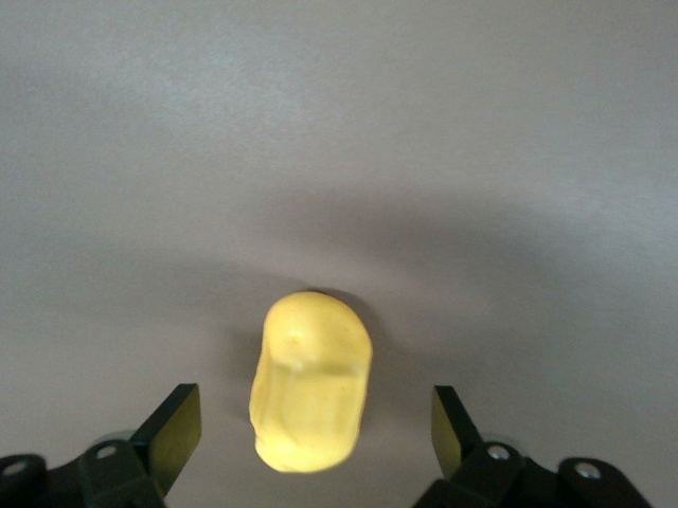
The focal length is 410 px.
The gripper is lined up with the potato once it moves 0.2 centimeters left and 0.6 centimeters up.
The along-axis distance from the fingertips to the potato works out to 0.7 centimeters.
